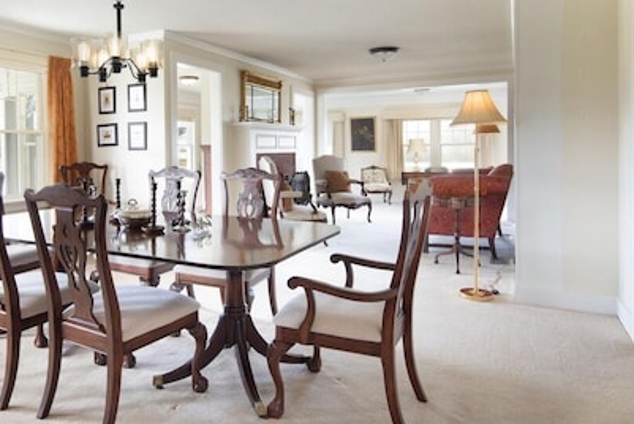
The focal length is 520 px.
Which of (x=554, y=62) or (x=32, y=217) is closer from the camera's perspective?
(x=32, y=217)

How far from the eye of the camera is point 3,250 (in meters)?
2.11

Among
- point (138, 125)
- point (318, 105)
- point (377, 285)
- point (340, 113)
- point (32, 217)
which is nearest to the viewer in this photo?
point (32, 217)

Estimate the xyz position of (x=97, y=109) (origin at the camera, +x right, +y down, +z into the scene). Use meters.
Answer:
(-2.45, -1.13, 5.49)

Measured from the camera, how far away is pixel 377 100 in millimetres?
12110

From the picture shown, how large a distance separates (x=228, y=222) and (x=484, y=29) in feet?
13.0

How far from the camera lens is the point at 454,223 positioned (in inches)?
219

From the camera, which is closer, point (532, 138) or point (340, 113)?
point (532, 138)

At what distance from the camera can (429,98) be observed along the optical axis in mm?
11816

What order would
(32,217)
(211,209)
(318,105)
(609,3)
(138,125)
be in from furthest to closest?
(318,105), (211,209), (138,125), (609,3), (32,217)

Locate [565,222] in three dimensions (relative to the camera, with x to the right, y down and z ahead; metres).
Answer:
(1.68, 0.06, 3.87)

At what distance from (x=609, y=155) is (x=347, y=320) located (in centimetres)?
249

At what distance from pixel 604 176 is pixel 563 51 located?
0.88 metres

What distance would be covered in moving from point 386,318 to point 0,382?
189 centimetres

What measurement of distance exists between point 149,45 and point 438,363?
2.46 metres

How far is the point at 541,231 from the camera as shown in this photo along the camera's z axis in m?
3.93

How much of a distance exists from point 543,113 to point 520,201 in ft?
2.09

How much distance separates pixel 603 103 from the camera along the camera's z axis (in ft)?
12.1

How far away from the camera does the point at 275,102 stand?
757 cm

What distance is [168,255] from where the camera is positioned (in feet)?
7.05

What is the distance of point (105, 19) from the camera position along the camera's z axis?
4.55 m

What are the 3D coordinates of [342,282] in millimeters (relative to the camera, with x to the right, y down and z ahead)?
(190, 573, 4456)

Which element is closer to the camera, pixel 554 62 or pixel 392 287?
pixel 392 287
